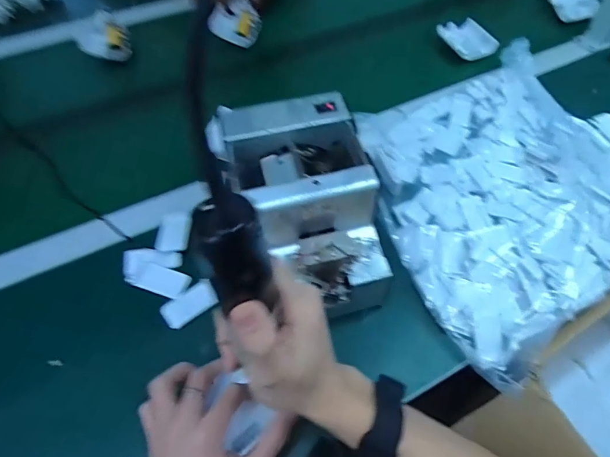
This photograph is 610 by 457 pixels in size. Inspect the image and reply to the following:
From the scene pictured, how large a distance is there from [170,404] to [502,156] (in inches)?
18.61

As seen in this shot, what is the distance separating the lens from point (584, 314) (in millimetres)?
420

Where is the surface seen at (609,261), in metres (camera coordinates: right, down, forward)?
(0.326, 0.035, 0.436)

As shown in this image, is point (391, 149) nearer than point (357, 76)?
Yes

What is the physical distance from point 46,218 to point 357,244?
888mm

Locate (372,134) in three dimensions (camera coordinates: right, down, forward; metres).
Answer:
(0.091, -0.126, 0.555)

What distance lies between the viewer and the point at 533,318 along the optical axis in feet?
1.370

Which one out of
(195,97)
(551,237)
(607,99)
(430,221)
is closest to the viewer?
(551,237)

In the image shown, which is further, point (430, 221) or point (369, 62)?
point (369, 62)

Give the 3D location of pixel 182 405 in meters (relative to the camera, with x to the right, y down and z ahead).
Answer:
(-0.099, 0.144, 0.373)

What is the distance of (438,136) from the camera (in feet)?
1.855

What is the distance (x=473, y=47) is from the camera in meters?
0.659

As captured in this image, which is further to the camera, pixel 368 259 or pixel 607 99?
pixel 607 99

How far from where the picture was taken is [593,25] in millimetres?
665

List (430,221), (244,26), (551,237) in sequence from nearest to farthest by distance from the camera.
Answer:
(551,237)
(430,221)
(244,26)

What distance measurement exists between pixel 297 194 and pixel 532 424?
28.6 centimetres

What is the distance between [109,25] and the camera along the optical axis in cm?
71.6

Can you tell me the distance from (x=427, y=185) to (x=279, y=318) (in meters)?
0.307

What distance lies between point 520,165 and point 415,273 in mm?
222

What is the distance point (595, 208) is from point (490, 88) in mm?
234

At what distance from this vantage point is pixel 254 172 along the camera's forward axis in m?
0.408

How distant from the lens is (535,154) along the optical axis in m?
0.532

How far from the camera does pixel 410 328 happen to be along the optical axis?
45.7cm
